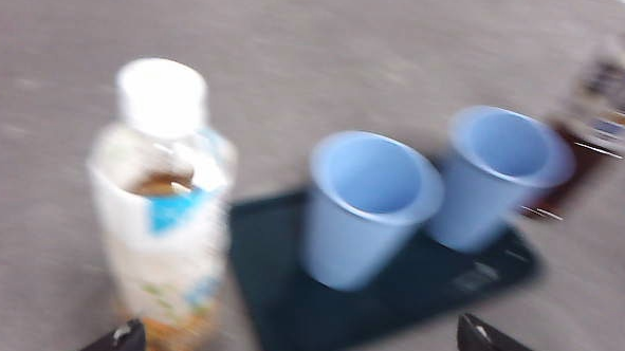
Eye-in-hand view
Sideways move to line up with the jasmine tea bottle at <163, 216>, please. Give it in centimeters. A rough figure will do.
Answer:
For the jasmine tea bottle at <163, 216>: 6 cm left.
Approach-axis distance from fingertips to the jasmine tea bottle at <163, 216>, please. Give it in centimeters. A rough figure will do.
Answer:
I'd say 10 cm.
